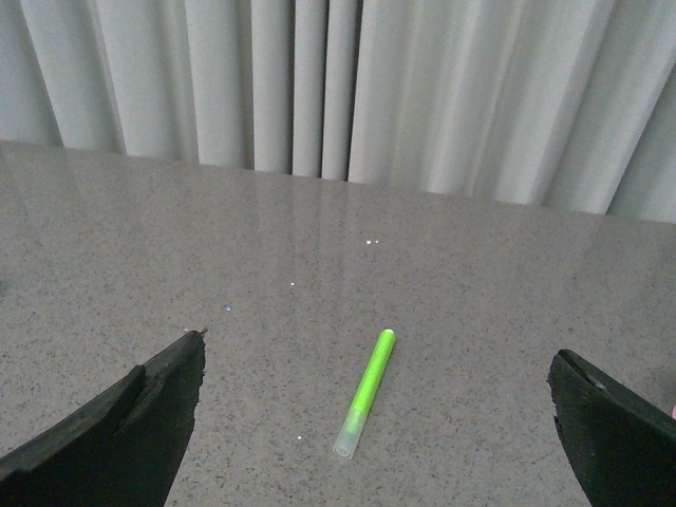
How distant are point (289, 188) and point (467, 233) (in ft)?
0.965

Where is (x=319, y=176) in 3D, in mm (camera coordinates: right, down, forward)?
(-32, -146, 748)

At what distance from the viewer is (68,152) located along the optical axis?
78.7 centimetres

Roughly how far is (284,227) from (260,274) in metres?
0.115

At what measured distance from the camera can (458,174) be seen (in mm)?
710

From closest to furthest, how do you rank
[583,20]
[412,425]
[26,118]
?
[412,425], [583,20], [26,118]

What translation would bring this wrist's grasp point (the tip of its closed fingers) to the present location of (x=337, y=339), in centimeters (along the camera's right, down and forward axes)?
(-0.9, 5.5, 30.2)

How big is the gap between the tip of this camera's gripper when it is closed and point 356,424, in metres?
0.241

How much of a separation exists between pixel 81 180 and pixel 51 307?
34.2 centimetres

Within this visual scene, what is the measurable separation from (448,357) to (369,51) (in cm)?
45.3

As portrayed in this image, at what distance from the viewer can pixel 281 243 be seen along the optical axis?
0.548 metres

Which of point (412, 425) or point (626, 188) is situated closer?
point (412, 425)

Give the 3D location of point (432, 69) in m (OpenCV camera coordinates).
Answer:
(0.143, -0.288, 0.634)

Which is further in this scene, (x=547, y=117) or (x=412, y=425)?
(x=547, y=117)

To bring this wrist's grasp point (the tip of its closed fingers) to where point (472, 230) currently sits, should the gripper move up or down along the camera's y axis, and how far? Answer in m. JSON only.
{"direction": "up", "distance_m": 0.062}

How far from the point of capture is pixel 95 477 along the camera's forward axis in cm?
6.4

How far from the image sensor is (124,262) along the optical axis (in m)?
0.492

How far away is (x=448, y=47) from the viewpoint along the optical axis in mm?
613

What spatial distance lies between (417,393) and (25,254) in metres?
0.478

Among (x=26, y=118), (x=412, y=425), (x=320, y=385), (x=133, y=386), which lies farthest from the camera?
(x=26, y=118)

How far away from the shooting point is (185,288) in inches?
17.96

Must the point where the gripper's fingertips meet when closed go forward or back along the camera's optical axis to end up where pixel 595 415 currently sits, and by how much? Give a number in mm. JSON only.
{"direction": "back", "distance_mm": 19}

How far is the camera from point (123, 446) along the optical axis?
0.070 meters

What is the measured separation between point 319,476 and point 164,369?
0.793 feet

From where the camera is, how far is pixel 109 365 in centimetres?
36.0

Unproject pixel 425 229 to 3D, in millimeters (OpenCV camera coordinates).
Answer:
(123, -42, 596)
